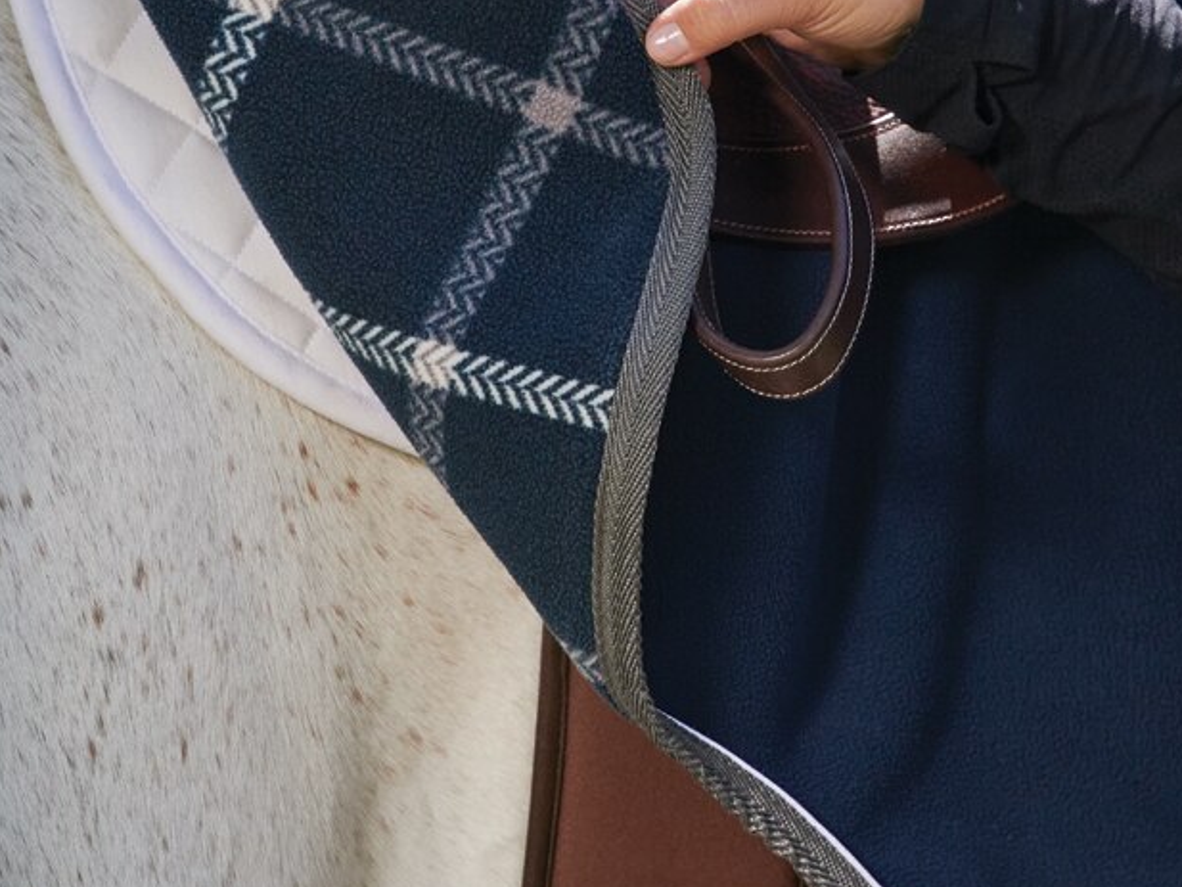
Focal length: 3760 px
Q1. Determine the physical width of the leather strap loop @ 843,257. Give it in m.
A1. ~0.06 meters

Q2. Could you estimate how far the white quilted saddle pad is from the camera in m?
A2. ~1.39 meters

